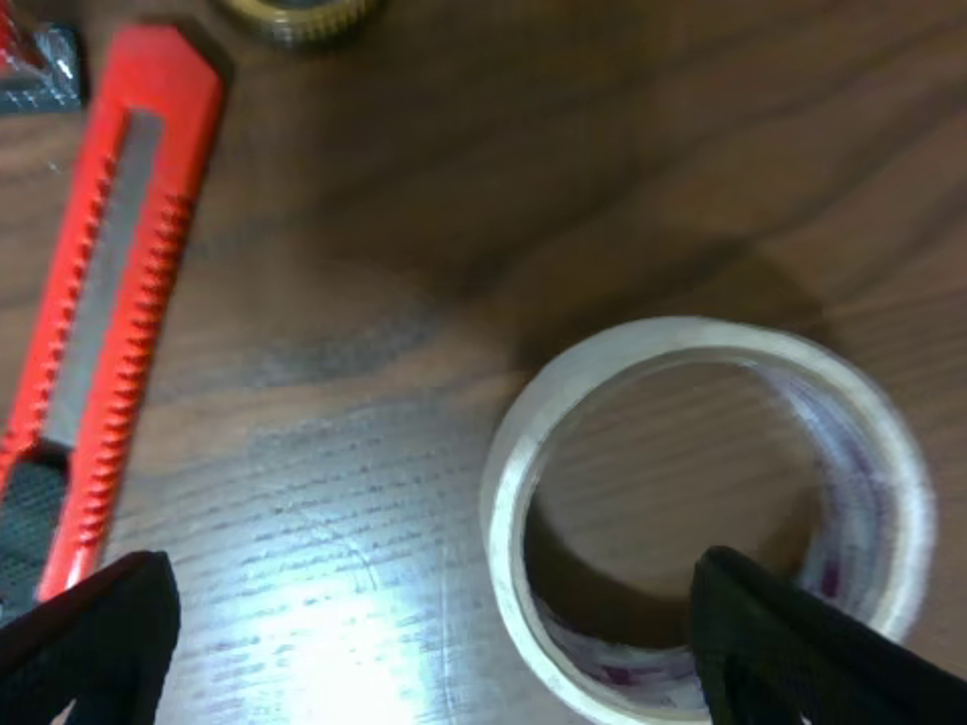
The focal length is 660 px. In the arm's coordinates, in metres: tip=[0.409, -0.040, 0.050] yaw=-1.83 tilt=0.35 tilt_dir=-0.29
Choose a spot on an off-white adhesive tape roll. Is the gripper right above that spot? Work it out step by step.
Off-white adhesive tape roll: pixel (629, 685)
Where the gripper would land: (427, 486)
Gap right in the image ≈ 0.045 m
Gap up in the image ≈ -0.043 m
Image right, in the arm's axes = (cos(yaw), sin(yaw)) = (cos(-1.83), sin(-1.83)) = (-0.256, -0.967)
Image up, in the arm's axes = (-sin(yaw), cos(yaw)) = (0.967, -0.256)
Move = gap right × image right + gap up × image up = 0.045 × (-0.256, -0.967) + (-0.043) × (0.967, -0.256) = (-0.053, -0.033) m
Goal = tip + move = (0.409, -0.040) + (-0.053, -0.033) = (0.356, -0.073) m
Length of the move = √((-0.053)² + (-0.033)²) = 0.062 m
Lined up (within 0.02 m)? 0.062 ≥ 0.02, so no
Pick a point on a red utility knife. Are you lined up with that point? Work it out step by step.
Red utility knife: pixel (17, 552)
Where the gripper would land: (427, 486)
Gap right in the image ≈ -0.093 m
Gap up in the image ≈ -0.013 m
Image right, in the arm's axes = (cos(yaw), sin(yaw)) = (cos(-1.83), sin(-1.83)) = (-0.256, -0.967)
Image up, in the arm's axes = (-sin(yaw), cos(yaw)) = (0.967, -0.256)
Move = gap right × image right + gap up × image up = -0.093 × (-0.256, -0.967) + (-0.013) × (0.967, -0.256) = (0.011, 0.093) m
Goal = tip + move = (0.409, -0.040) + (0.011, 0.093) = (0.420, 0.053) m
Length of the move = √(0.011² + 0.093²) = 0.094 m
Lined up (within 0.02 m)? 0.094 ≥ 0.02, so no
